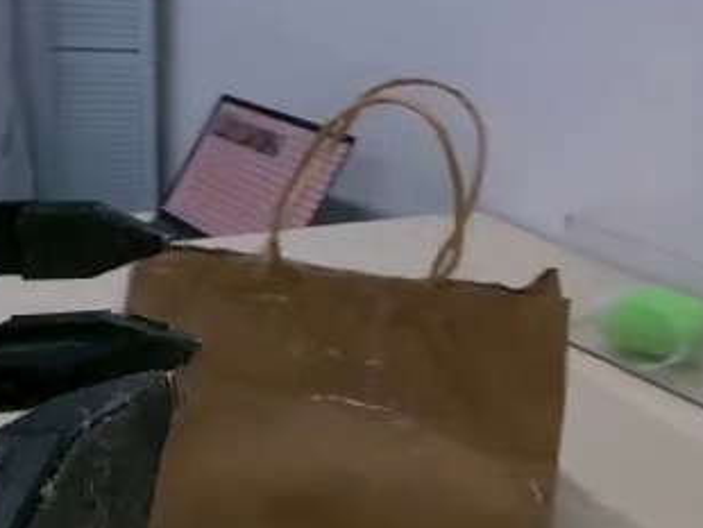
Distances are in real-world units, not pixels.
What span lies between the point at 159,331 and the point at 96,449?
17.8cm

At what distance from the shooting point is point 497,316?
15.06 inches

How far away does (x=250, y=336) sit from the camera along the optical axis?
1.298 feet

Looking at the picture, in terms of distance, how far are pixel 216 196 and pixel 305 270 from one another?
2.593ft

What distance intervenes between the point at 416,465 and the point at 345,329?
0.067m

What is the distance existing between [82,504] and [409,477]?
321 millimetres

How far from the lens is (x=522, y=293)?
38.2cm

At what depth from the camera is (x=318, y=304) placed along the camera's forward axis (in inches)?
15.59

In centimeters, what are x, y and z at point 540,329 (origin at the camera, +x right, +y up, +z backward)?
(8.1, -2.9, -38.0)

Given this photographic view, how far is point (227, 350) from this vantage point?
395mm

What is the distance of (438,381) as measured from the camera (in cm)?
39.0

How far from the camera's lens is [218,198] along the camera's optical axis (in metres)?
1.162

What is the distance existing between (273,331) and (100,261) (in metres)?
0.093

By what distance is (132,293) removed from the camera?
39.4 centimetres

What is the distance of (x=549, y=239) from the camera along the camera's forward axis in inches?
35.40

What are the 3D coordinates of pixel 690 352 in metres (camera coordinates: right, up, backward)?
(0.237, -0.062, -0.611)

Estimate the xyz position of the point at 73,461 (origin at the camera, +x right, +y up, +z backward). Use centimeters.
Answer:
(-2.3, -1.7, -7.5)
